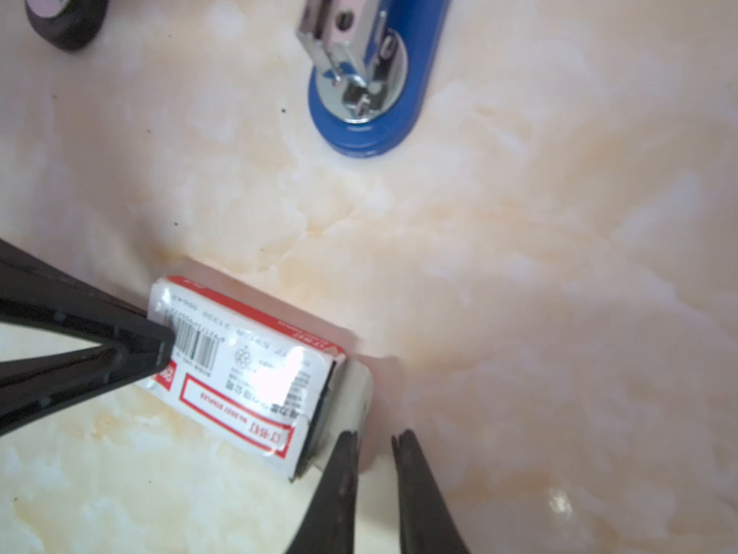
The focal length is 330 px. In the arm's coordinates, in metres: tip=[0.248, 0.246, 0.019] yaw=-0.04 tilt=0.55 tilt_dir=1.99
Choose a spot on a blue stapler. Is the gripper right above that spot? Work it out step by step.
Blue stapler: at (369, 29)
Going straight down, the gripper lands at: (381, 430)
Offset right in the image ≈ 0.005 m, ignoring height (the point only appears left of the landing spot because of the viewpoint)
Offset up in the image ≈ 0.105 m
Image right, in the arm's axes = (cos(yaw), sin(yaw)) = (cos(-0.04), sin(-0.04)) = (0.999, -0.040)
Image up, in the arm's axes = (-sin(yaw), cos(yaw)) = (0.040, 0.999)
Move = offset right × image right + offset up × image up = 0.005 × (0.999, -0.040) + 0.105 × (0.040, 0.999) = (0.009, 0.105) m
Goal = tip + move = (0.248, 0.246) + (0.009, 0.105) = (0.257, 0.351) m
Distance to move = √(0.009² + 0.105²) = 0.105 m
Lined up (within 0.02 m)? 0.105 ≥ 0.02, so no
